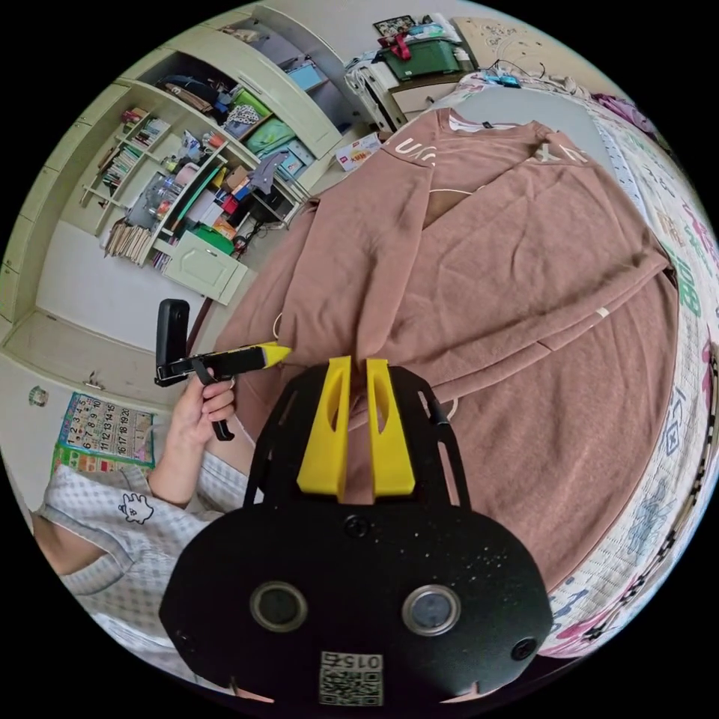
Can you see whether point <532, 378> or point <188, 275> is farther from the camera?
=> The farther one is point <188, 275>.
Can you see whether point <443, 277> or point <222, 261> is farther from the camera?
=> The farther one is point <222, 261>.
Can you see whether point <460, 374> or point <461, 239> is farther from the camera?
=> The farther one is point <461, 239>.
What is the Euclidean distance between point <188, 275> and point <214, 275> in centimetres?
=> They're about 26.7 centimeters apart.
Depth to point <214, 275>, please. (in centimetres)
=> Point <214, 275> sits about 168.8 centimeters away.
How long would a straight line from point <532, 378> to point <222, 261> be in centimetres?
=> ~234.3 centimeters
